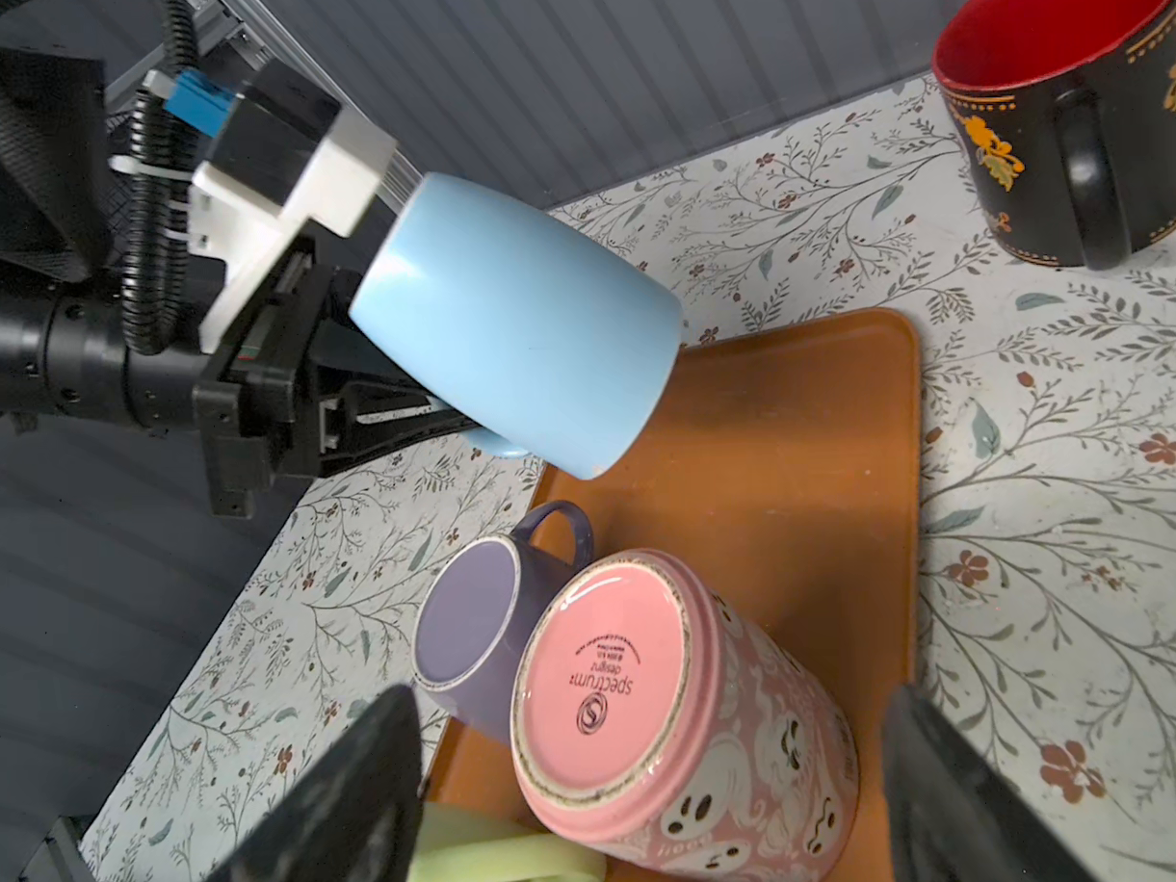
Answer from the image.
(1) If a grayscale depth render shows close things white and distant things black, which would be blacker, the pink mug seen at (681, 742) or the black mug seen at (1047, 20)?
(A) the black mug (B) the pink mug
Solution: A
(2) If the frame were rotated by one half-turn, where would the black mug seen at (1047, 20) sit relative to the base-up blue mug seen at (534, 329), left or right?
(A) right (B) left
Solution: B
(3) To get the base-up blue mug seen at (534, 329) sharp after focusing on the black mug seen at (1047, 20), would the focus have to move closer in?
(A) no (B) yes
Solution: B
(4) If the photo were rotated 90 degrees clockwise, which would be further right: the pink mug seen at (681, 742) or the black mug seen at (1047, 20)?
(A) the black mug (B) the pink mug
Solution: A
(5) If the image were spun a whole turn in its own plane, would the black mug seen at (1047, 20) lie to the left or right of the pink mug seen at (681, 742)?
(A) right (B) left
Solution: A
